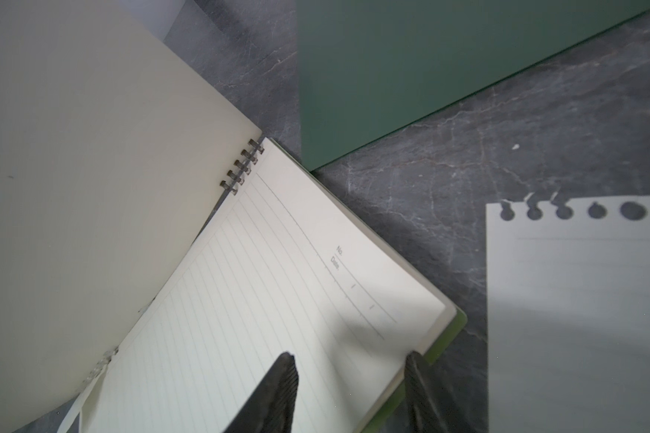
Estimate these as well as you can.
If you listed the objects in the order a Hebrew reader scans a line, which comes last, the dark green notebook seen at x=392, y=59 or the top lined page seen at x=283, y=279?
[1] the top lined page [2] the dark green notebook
[1]
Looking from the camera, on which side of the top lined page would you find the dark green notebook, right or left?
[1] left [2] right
[2]
